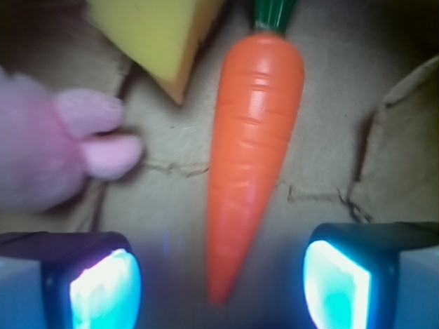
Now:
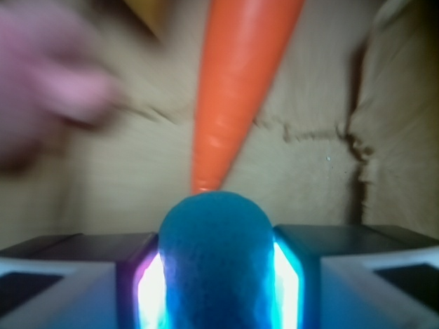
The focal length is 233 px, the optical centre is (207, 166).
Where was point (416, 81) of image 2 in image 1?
[425, 150]
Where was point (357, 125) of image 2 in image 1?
[358, 194]
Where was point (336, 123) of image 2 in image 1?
[340, 188]
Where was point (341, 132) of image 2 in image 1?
[343, 197]
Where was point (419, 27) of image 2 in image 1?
[435, 95]
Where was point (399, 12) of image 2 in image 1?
[413, 88]
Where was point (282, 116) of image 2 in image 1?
[288, 178]
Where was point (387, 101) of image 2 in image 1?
[392, 171]
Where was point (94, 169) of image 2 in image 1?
[119, 215]
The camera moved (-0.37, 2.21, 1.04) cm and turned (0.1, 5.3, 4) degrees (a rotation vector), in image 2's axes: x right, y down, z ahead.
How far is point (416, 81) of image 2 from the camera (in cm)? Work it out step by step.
Match in image 1: (425, 150)
Lens distortion: too large to triangulate
Estimated depth ≈ 8.4 cm
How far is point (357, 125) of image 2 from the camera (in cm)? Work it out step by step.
Match in image 1: (358, 194)
Lens distortion: too large to triangulate
Estimated depth ≈ 8.1 cm
